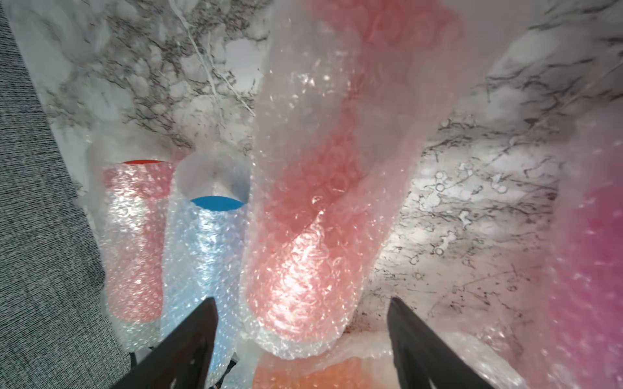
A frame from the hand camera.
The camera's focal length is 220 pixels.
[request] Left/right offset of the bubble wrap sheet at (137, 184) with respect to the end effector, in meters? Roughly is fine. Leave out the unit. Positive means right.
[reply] -0.15
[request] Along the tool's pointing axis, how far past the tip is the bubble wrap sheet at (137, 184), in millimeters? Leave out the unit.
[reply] 112
